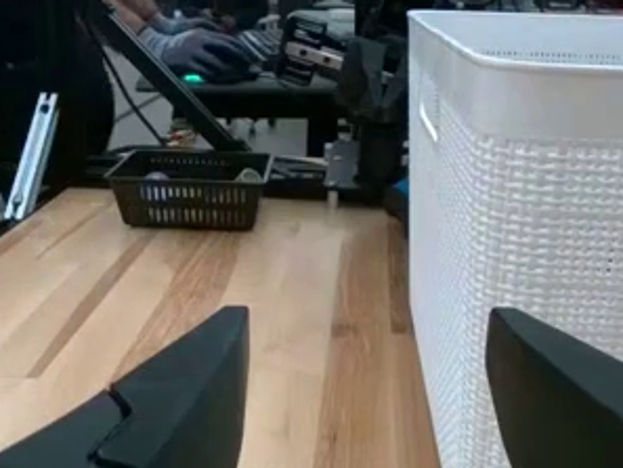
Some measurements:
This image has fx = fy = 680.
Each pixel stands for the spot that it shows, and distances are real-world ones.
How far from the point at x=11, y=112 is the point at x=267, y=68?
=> approximately 50.5 cm
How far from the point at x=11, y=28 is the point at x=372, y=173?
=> approximately 50.3 cm
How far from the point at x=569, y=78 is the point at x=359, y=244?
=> approximately 44.7 cm
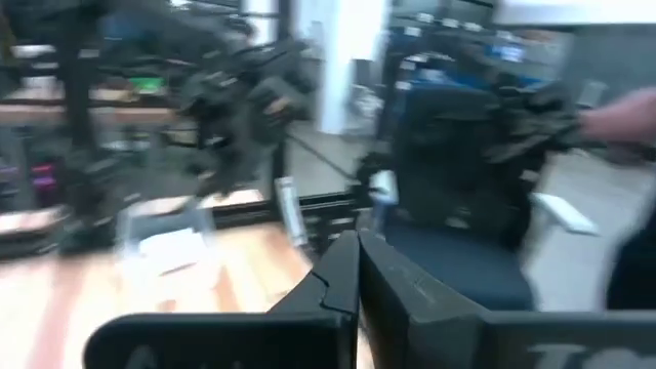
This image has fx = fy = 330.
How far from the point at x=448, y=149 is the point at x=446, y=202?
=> approximately 24.5 cm
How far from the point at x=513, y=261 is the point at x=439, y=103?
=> approximately 69.7 cm
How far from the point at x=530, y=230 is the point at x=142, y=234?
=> approximately 136.3 cm
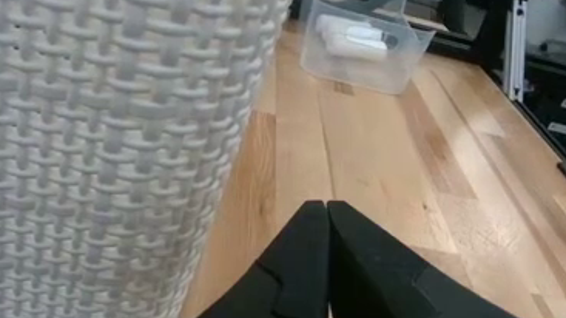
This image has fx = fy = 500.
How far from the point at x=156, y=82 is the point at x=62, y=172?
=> approximately 2.6 cm
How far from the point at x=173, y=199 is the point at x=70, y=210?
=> approximately 1.9 cm
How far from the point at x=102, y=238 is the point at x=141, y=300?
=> approximately 2.2 cm
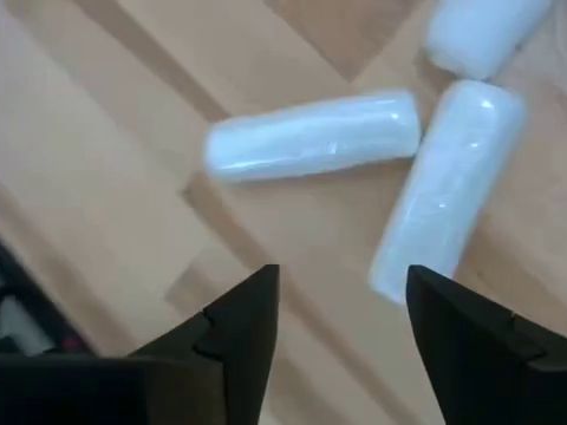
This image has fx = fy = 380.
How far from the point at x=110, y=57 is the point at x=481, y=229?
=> approximately 18.0 cm
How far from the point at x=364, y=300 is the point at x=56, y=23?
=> approximately 19.6 cm
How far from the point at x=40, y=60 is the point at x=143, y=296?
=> approximately 12.8 cm
